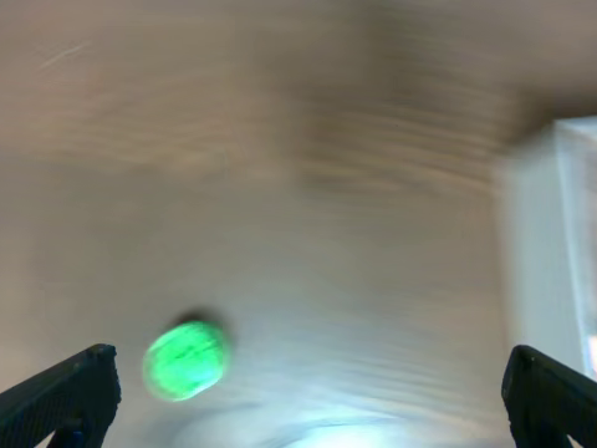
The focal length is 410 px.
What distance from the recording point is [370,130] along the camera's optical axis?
1.099 ft

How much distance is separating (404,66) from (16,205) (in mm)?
351

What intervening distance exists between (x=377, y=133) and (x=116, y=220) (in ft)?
0.756

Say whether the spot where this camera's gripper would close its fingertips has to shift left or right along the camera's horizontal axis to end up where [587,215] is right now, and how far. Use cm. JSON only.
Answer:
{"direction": "right", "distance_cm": 15.8}

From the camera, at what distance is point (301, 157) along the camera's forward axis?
0.336 metres

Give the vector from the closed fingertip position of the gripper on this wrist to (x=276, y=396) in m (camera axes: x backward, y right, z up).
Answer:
(-0.225, -0.018, -0.103)

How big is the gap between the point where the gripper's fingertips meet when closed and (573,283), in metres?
0.210

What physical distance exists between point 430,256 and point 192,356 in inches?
7.89

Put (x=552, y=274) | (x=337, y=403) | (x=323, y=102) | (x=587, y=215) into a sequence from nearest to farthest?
(x=587, y=215), (x=552, y=274), (x=337, y=403), (x=323, y=102)

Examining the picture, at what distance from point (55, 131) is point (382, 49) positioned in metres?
0.290

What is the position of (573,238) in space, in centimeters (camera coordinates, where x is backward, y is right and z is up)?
(-22.9, 15.9, -0.8)

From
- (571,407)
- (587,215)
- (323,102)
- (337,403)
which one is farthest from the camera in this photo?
(323,102)

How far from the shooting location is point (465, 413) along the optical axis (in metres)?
0.311

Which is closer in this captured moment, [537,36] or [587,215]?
[587,215]

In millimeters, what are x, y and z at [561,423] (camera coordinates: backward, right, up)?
(-76, 50, -38)

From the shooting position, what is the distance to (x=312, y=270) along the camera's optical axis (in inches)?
12.91

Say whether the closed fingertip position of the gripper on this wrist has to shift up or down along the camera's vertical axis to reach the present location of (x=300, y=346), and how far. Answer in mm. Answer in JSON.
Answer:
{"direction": "down", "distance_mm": 64}

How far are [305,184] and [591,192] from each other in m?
0.198

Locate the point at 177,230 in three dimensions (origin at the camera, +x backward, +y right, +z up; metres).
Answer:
(-0.337, -0.101, -0.006)

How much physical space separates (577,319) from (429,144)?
16.7cm

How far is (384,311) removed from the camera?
1.055 ft

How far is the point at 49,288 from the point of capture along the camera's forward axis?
339 millimetres

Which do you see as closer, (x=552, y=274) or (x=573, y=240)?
(x=573, y=240)

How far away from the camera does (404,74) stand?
337mm

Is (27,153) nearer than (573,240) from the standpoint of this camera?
No

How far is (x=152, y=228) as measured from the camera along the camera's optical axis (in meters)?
0.338

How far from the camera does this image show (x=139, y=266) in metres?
0.336
